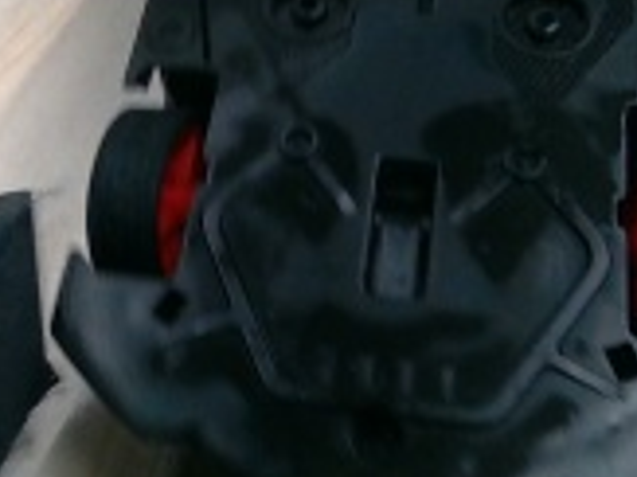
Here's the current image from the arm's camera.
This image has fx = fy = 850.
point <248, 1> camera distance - 0.088 m.
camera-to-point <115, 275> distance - 0.085 m.
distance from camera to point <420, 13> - 0.085 m.
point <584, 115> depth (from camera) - 0.081 m.
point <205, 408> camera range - 0.078 m.
